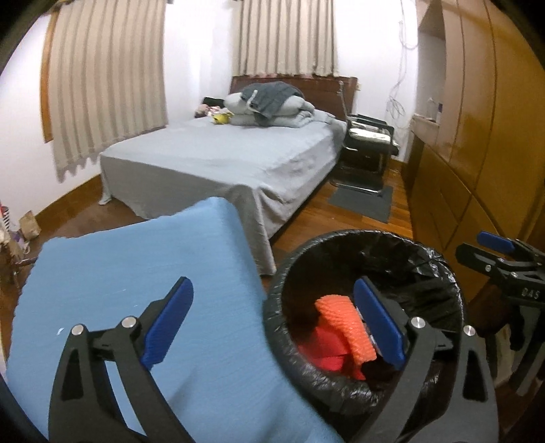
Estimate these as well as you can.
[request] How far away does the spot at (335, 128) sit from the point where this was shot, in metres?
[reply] Roughly 1.777 metres from the viewpoint.
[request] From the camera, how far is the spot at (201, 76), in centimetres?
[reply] 255.9 centimetres from the camera.
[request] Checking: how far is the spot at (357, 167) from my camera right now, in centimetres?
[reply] The depth is 207.3 centimetres.
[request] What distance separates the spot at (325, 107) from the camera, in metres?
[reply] About 2.213 metres from the camera.
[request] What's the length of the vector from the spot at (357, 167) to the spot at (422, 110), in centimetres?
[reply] My estimate is 109.6 centimetres.
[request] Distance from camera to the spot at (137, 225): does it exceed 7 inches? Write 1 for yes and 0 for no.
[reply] 1
